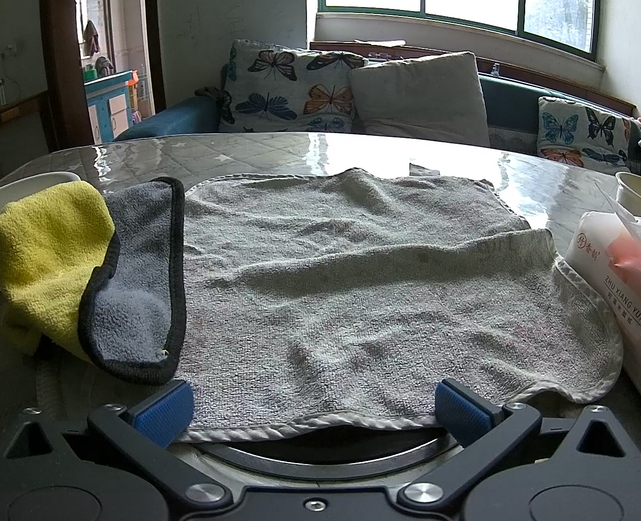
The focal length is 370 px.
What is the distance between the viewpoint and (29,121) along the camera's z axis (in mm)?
1760

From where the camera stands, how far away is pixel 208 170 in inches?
14.50

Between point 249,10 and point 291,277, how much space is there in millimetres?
1820

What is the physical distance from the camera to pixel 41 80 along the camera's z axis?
167.3cm

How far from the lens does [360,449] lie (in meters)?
0.124

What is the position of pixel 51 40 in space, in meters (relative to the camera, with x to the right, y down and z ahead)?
(-1.664, -1.424, 1.531)

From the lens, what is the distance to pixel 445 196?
0.290 m

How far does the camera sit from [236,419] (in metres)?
0.133

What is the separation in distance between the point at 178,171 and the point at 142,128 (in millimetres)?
932

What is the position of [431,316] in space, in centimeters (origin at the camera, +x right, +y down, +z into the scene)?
(5.6, 2.8, 17.9)

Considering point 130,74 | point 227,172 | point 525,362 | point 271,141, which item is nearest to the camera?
point 525,362

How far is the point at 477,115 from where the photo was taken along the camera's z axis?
1.385 m

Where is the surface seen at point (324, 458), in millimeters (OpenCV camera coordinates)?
(1, 72, 121)

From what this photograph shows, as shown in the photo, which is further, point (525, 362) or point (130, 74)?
point (130, 74)

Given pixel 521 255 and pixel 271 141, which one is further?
pixel 271 141

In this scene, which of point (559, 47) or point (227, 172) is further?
point (559, 47)

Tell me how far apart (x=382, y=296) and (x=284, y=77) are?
1.442 metres

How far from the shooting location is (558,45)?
6.217ft

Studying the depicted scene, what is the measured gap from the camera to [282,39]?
61.30 inches

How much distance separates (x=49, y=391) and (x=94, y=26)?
13.329 feet

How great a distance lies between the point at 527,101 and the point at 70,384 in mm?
1873

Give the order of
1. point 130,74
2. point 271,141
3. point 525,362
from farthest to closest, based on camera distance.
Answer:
1. point 130,74
2. point 271,141
3. point 525,362

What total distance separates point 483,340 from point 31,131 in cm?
275.9
